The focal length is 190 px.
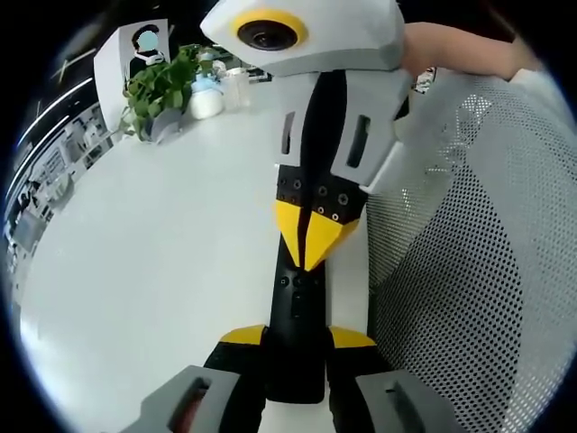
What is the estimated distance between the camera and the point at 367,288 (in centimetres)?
14.4

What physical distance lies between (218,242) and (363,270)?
0.461ft

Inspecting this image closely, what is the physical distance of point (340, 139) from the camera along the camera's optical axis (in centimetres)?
9.3

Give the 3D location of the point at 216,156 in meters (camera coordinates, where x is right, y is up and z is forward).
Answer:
(-0.142, 0.131, 0.293)

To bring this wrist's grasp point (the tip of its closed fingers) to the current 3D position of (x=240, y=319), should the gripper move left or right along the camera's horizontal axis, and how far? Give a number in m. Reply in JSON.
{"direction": "left", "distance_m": 0.043}

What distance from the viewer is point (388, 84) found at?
0.06 metres

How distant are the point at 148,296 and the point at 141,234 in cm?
9.7

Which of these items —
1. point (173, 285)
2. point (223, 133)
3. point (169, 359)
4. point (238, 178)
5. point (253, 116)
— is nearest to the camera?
point (169, 359)

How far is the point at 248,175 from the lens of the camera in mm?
250

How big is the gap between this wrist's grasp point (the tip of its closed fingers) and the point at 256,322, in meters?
0.04

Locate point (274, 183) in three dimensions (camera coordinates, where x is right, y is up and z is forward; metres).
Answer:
(-0.030, 0.061, 0.236)

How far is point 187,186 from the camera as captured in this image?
0.24m

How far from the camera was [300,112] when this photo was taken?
9.6 centimetres

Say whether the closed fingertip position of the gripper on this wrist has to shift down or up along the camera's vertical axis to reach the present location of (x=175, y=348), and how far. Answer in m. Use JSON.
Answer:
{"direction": "down", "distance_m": 0.046}

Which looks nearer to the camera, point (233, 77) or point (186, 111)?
point (233, 77)

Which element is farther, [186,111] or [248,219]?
[186,111]

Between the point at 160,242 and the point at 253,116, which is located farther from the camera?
the point at 253,116

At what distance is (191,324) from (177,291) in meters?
0.04

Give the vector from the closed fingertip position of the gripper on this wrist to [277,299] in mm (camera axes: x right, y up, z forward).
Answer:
(-13, 1, 10)

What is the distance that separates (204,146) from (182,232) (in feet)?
0.75

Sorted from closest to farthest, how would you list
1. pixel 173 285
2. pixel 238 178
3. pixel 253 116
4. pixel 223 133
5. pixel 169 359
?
1. pixel 169 359
2. pixel 173 285
3. pixel 238 178
4. pixel 223 133
5. pixel 253 116

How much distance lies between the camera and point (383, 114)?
6.7 cm

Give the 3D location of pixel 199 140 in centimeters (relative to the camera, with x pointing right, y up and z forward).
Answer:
(-22.2, 20.6, 35.2)

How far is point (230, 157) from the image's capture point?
0.939ft

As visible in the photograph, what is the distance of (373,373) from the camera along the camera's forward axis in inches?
2.26

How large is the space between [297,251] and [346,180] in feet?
0.20

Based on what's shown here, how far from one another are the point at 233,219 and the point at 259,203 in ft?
0.11
